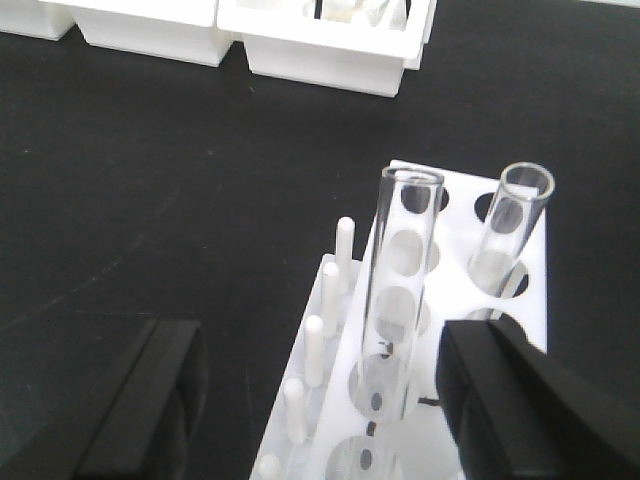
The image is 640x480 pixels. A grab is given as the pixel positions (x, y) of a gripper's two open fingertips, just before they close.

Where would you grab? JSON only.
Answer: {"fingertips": [[334, 254], [464, 270]]}

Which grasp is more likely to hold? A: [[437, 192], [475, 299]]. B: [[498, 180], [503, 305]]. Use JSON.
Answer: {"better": "B", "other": "blocked"}

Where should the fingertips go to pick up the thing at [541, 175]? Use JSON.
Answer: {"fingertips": [[481, 204], [523, 273]]}

